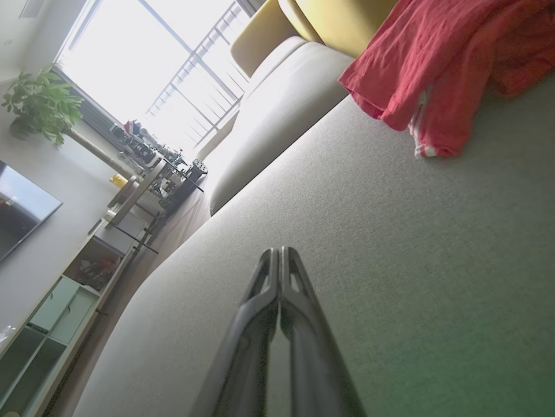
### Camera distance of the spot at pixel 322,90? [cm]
69.8 cm.

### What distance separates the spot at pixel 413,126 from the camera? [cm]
24.3 cm.

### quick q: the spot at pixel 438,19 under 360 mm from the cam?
Yes.

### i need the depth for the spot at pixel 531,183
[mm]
162 mm.

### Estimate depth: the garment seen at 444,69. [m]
0.209 m.

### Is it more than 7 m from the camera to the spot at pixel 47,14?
No.

